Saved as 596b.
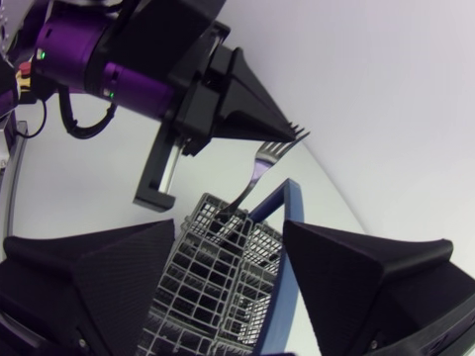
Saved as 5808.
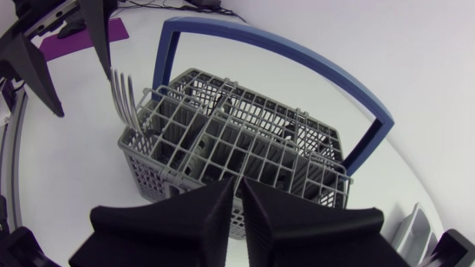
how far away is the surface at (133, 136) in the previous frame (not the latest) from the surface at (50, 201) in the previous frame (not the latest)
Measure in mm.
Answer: 236mm
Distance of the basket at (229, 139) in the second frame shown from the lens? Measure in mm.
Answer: 183mm
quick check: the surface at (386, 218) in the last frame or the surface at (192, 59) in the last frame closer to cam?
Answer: the surface at (386, 218) in the last frame
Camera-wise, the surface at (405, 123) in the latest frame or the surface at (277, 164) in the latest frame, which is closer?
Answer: the surface at (277, 164) in the latest frame
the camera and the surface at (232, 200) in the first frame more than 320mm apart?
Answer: yes
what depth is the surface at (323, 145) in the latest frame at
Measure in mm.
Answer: 224mm
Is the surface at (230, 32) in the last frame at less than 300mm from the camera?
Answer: yes
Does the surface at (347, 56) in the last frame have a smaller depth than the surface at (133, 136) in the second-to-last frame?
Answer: no
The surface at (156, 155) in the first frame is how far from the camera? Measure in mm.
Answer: 119mm
